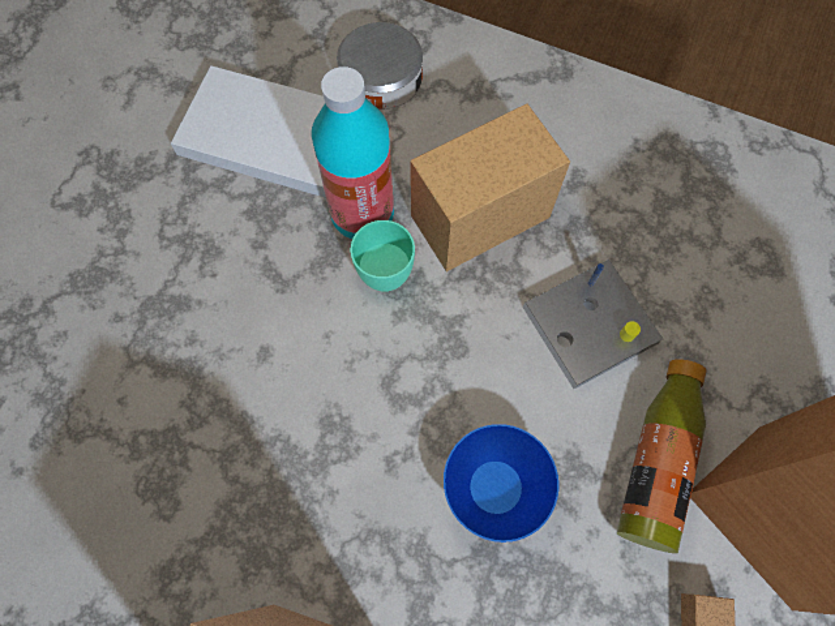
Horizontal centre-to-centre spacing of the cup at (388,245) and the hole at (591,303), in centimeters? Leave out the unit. 18.8
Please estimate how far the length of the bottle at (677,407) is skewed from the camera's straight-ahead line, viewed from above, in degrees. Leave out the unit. 20
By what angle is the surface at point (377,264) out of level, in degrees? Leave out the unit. 0
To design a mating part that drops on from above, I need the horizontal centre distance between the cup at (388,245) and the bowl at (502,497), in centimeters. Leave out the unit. 21.8
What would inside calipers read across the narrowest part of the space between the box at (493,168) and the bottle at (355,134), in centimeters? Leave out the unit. 1.7
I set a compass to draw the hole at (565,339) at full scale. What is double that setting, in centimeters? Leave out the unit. 1.4
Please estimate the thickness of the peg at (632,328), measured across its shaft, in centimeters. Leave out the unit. 1.3
